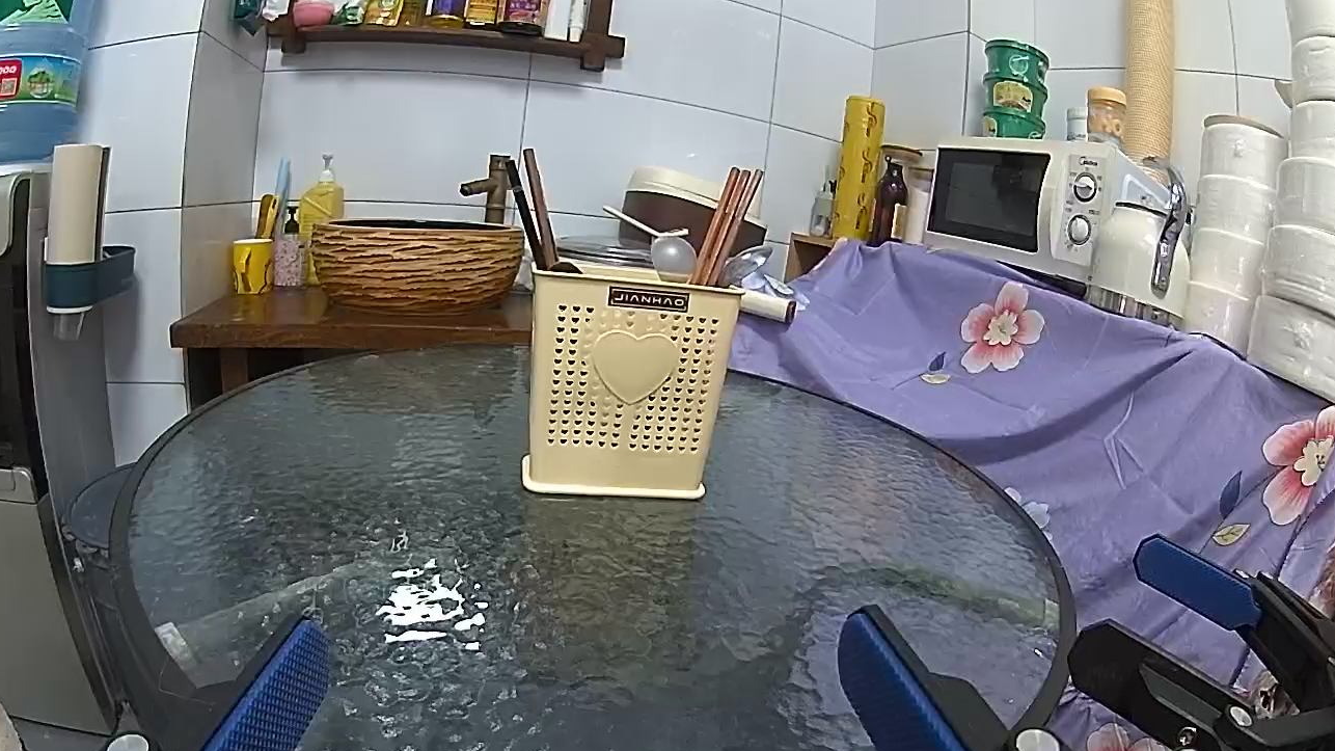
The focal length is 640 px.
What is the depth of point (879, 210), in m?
1.203
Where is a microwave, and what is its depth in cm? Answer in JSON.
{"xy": [1018, 206], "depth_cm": 89.9}
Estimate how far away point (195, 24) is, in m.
0.726
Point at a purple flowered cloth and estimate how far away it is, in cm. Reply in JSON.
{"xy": [1053, 398], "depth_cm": 70.5}
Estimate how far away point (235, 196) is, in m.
1.083
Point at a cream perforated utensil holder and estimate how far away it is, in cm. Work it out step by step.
Location: (627, 390)
Opposite edges: (623, 495), (638, 272)
Apparent size = √((638 − 623)² + (495 − 272)²) = 224 px
Actual size ≈ 16.0 cm
Distance = focal length × actual size ÷ apparent size = 640 × 16.0 ÷ 224 = 45.7 cm
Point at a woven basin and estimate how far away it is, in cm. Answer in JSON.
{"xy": [419, 264], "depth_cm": 94.0}
